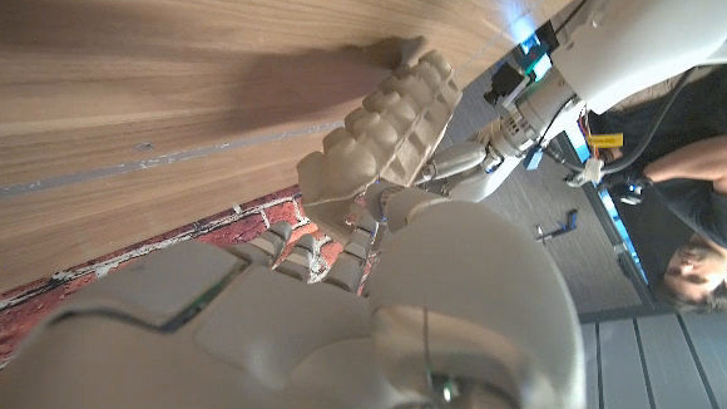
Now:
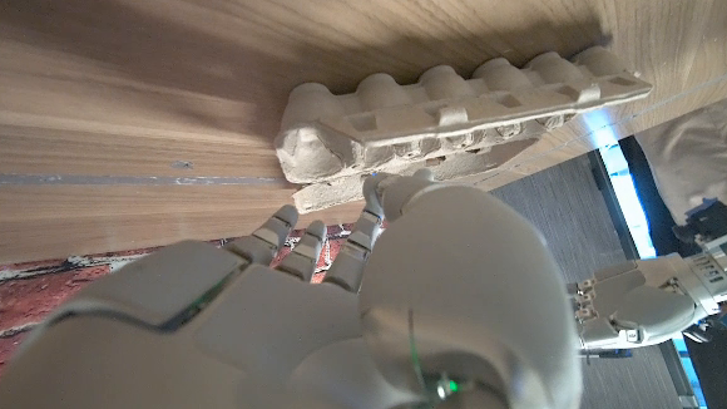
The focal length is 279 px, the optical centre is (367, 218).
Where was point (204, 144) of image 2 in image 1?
[160, 121]
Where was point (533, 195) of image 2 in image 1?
[475, 111]
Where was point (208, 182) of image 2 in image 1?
[170, 160]
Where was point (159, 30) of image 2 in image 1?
[107, 23]
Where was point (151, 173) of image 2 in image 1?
[118, 162]
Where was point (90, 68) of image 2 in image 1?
[56, 68]
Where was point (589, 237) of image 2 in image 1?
hidden
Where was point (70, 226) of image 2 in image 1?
[51, 236]
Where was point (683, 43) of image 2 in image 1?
out of view
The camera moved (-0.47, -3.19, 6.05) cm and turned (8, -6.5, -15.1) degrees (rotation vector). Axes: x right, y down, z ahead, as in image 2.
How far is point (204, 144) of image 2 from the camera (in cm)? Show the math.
Same point in image 1: (160, 121)
Lens distortion: small, but non-square pixels can throw off triangulation
Depth by eye ~ 22.0 cm
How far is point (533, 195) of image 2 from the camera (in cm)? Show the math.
Same point in image 1: (475, 111)
Lens distortion: small, but non-square pixels can throw off triangulation
Depth by eye ~ 174.0 cm
